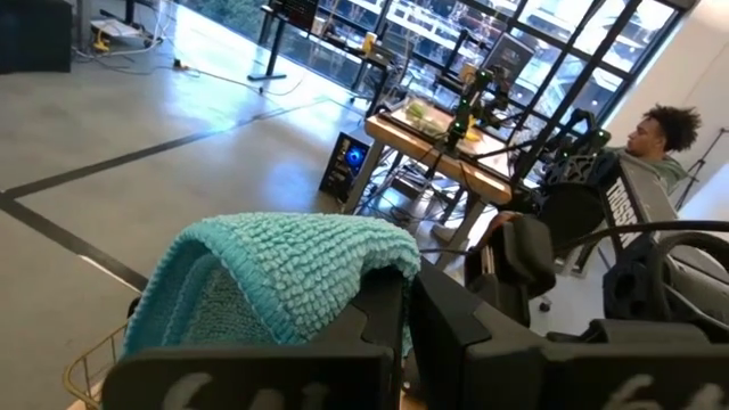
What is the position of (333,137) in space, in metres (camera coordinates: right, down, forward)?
(-0.351, -0.718, 3.706)

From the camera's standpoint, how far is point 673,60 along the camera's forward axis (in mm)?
3410

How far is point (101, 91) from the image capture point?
8.895 feet

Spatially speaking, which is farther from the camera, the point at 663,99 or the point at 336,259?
the point at 663,99

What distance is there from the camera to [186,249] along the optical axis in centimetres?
10.1

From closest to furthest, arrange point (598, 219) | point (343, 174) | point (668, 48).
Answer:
point (598, 219)
point (343, 174)
point (668, 48)

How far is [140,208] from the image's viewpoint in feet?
6.12

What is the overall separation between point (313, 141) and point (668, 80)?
133.62 inches

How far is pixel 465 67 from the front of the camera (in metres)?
3.47

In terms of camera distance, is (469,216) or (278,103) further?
(278,103)

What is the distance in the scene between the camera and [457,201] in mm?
2876

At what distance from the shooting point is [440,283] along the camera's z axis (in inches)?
3.32

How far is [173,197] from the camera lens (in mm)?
2039

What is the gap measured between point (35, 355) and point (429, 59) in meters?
3.85

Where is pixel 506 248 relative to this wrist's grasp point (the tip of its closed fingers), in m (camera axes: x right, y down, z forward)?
(0.064, 0.003, 0.089)

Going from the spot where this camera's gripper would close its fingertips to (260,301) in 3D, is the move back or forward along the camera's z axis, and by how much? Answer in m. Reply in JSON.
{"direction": "back", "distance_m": 0.033}

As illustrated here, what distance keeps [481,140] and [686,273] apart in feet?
6.92

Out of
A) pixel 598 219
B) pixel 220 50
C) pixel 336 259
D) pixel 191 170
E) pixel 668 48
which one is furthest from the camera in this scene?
pixel 220 50

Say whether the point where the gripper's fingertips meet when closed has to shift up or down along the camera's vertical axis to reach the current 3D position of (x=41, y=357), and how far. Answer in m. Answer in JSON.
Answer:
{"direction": "down", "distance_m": 0.450}

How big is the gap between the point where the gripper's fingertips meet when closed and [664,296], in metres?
0.18

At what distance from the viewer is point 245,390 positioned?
0.117 feet

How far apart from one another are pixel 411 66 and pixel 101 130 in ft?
9.60

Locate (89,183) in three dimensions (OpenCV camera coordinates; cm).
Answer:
(-143.2, -12.8, 187.4)

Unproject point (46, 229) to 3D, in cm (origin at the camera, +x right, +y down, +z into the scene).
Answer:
(-137.3, 8.8, 155.4)

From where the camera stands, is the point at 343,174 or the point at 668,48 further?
the point at 668,48

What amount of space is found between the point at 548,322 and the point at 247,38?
15.292 feet

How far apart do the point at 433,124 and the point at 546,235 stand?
1972 mm
